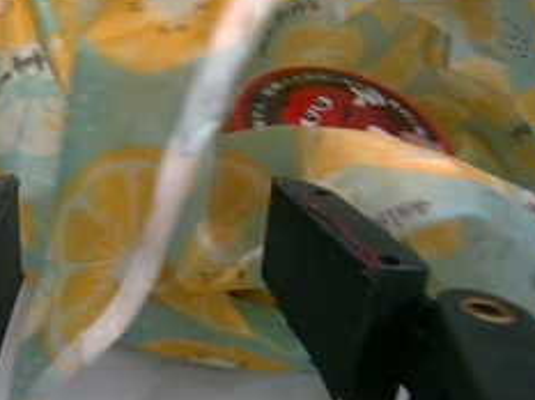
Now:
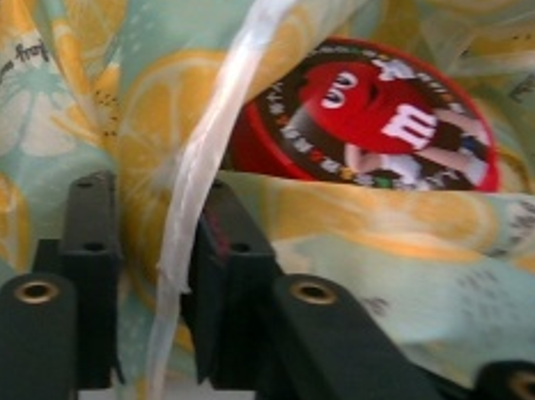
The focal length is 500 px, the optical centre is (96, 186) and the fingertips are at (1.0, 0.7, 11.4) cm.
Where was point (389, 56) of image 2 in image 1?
[363, 84]
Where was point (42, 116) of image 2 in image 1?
[36, 120]
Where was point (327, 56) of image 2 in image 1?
[309, 82]
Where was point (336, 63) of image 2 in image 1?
[316, 88]
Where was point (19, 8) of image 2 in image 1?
[21, 23]
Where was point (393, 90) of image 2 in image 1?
[365, 114]
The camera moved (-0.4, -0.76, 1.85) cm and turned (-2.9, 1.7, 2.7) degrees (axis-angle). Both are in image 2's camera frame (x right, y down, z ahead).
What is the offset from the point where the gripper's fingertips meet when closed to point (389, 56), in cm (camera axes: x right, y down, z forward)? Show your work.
Same point in image 1: (363, 84)
Lens distortion: small
Without the rotation = (363, 84) rotated by (2.9, -1.7, -2.7) degrees = (342, 47)
Disparity in x = 342 - 389 = -47 px
Pixels from centre = 342 - 96 = 246 px
Depth = (focal length · move right - pixels from centre · move ahead) / disparity = (500 · (-0.4) - 246 · 1.85) / (-47) = (-200 - 455.1) / (-47) = -655.1 / (-47) = 13.9 cm
Right of the camera = (x - centre x) · depth / focal length = (389 - 96) · 13.9 / 500 = 8.1 cm
Down from the camera = (y - centre y) · depth / focal length = (56 - 186) · 13.9 / 500 = -3.6 cm
From the fingertips = (right, down, depth) - fingertips = (8.1, -3.6, 13.9) - (1.0, 0.7, 11.4) = (7.1, -4.3, 2.5) cm
Between the fingers? no
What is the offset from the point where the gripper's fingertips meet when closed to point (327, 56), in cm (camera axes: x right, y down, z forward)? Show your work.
Same point in image 1: (309, 82)
Lens distortion: small
Without the rotation = (309, 82) rotated by (2.9, -1.7, -2.7) degrees = (288, 47)
Disparity in x = 288 - 327 = -39 px
Pixels from centre = 288 - 96 = 192 px
Depth = (focal length · move right - pixels from centre · move ahead) / disparity = (500 · (-0.4) - 192 · 1.85) / (-39) = (-200 - 355.2) / (-39) = -555.2 / (-39) = 14.2 cm
Right of the camera = (x - centre x) · depth / focal length = (327 - 96) · 14.2 / 500 = 6.6 cm
Down from the camera = (y - centre y) · depth / focal length = (56 - 186) · 14.2 / 500 = -3.7 cm
From the fingertips = (right, down, depth) - fingertips = (6.6, -3.7, 14.2) - (1.0, 0.7, 11.4) = (5.6, -4.4, 2.8) cm
Between the fingers? no
